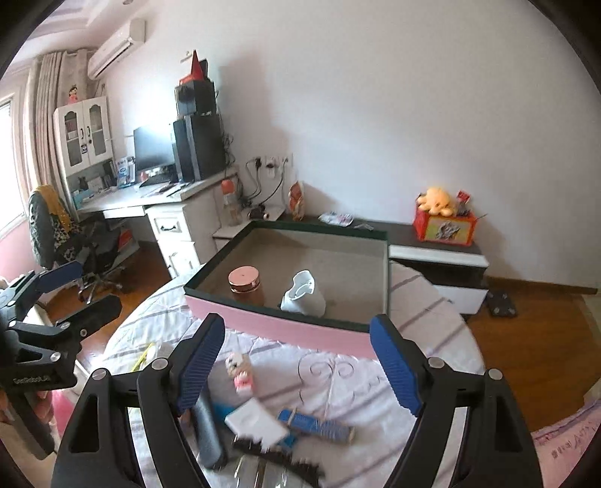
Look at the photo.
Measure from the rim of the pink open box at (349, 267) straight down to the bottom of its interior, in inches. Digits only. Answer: 2
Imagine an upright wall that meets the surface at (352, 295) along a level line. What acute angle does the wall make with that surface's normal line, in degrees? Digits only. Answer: 4
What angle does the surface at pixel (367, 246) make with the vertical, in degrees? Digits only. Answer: 13
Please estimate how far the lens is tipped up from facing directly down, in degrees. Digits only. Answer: 61
